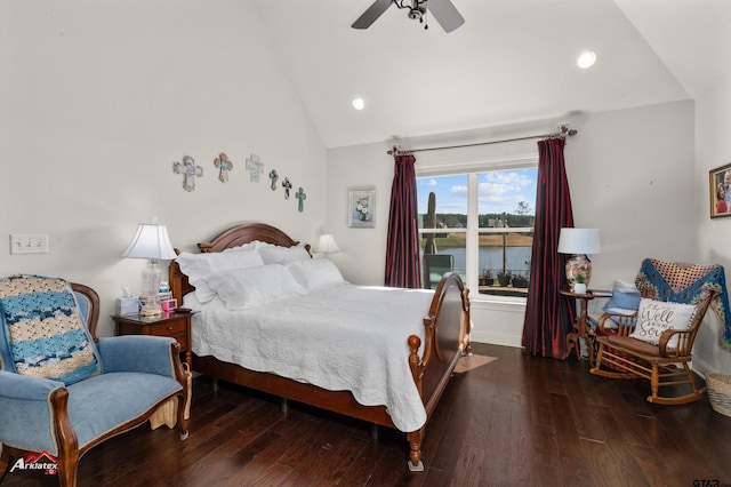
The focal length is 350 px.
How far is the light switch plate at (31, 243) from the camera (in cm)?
205.7
